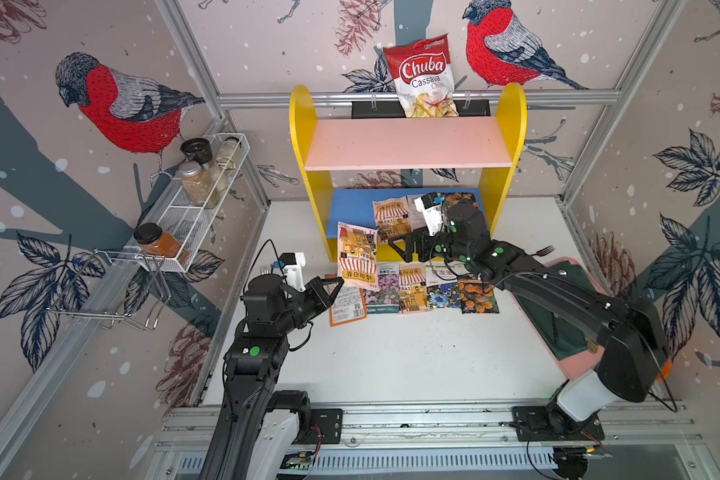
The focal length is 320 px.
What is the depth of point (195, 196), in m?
0.75
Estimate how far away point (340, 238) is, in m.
0.79
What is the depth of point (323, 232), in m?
0.93
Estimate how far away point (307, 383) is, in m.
0.83
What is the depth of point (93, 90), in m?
0.60
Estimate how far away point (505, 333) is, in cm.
87.8
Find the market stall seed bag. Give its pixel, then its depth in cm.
(412, 287), 98.6 cm
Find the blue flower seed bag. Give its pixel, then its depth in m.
(435, 299), 0.955 m
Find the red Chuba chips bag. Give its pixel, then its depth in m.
(425, 83), 0.845 m
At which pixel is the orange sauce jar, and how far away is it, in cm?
(152, 239), 60.1 cm
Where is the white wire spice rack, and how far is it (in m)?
(171, 241), 0.653 m
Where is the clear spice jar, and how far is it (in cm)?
(225, 158), 84.7 cm
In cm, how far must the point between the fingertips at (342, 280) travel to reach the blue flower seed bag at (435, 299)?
34.2
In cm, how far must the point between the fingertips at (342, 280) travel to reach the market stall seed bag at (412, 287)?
31.4
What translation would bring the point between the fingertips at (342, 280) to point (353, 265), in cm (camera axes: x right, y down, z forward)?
2.0, -3.0, 3.4
